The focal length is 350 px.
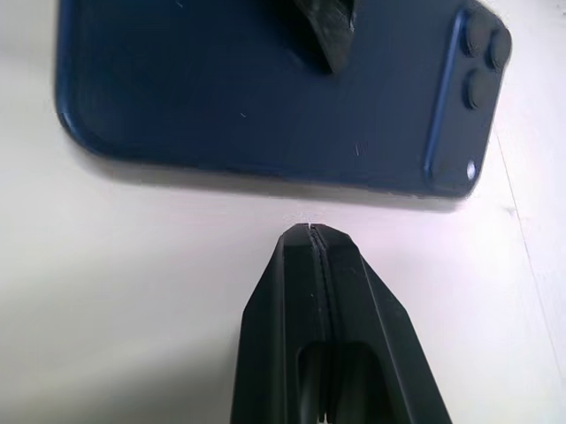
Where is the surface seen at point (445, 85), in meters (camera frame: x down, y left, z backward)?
(-0.055, -0.072, -0.149)

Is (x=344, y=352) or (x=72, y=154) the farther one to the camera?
(x=72, y=154)

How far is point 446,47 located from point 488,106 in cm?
4.6

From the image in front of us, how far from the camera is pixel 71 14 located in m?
0.079

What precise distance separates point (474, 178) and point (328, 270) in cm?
14.2

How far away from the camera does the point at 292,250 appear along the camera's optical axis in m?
0.073

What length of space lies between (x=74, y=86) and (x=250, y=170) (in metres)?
0.047

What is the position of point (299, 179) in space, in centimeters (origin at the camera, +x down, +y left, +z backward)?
(-1.0, -0.7, -11.0)

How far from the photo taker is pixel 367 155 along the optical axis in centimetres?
12.8

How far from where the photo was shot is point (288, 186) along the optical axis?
0.361ft

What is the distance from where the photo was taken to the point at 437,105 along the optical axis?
0.149 m

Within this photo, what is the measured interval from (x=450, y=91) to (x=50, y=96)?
14.9 cm

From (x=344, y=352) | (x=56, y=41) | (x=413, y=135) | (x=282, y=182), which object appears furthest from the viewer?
(x=413, y=135)

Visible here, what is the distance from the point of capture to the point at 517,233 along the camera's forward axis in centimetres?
20.4

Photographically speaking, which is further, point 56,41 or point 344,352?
point 56,41

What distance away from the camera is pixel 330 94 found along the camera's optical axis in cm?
11.1

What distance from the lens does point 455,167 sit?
0.537ft

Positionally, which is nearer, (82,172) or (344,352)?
(344,352)

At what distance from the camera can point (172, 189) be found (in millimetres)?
99

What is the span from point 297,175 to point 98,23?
0.064 m

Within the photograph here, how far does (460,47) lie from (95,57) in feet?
0.482

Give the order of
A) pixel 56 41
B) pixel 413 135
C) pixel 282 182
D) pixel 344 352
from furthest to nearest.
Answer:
pixel 413 135, pixel 282 182, pixel 56 41, pixel 344 352

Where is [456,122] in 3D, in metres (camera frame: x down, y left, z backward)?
(-0.041, -0.081, -0.158)
